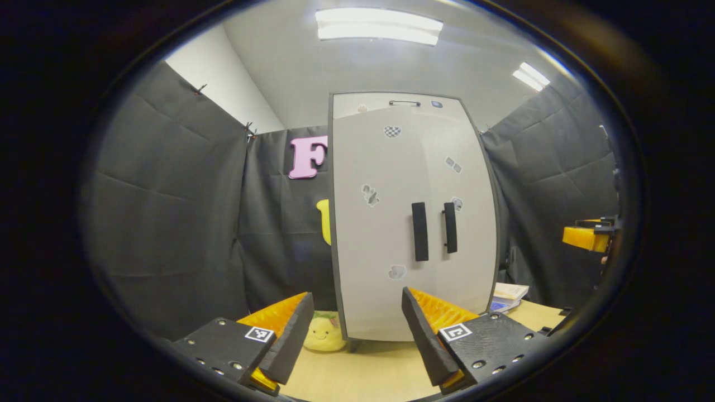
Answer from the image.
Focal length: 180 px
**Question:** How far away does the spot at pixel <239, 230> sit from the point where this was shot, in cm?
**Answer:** 21.3 centimeters

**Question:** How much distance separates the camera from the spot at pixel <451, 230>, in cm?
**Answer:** 11.8 centimeters

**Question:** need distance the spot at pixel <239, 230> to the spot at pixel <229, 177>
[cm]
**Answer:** 8.8 centimeters

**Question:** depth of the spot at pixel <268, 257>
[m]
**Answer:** 0.214 meters

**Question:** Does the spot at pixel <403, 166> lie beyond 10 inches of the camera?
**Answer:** Nope

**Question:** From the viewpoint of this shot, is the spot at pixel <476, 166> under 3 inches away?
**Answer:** Nope

